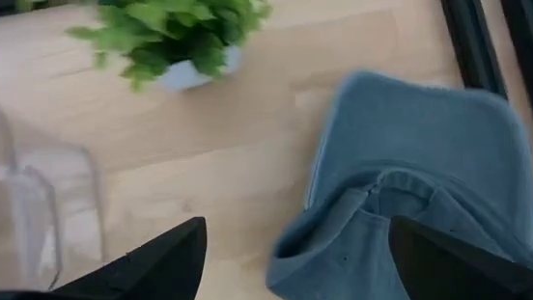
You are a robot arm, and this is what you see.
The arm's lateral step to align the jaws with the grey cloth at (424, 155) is 114 mm right.
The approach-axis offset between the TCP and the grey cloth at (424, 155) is 138 mm.
